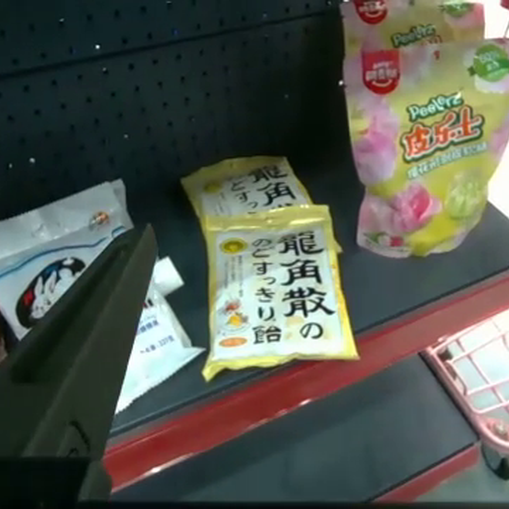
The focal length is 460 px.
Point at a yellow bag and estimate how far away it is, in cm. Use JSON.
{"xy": [275, 289], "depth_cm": 43.4}
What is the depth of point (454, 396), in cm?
80.4
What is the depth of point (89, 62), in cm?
45.0
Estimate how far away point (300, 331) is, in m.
0.404
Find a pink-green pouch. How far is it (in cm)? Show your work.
Location: (431, 127)
Edges: (434, 46), (452, 247)
Size in pixels = sqrt((452 - 434)^2 + (247 - 46)^2) = 202 px
Real size: about 20.1 cm
Distance = focal length * real size / size in pixels = 460 * 20.1 / 202 = 45.8 cm
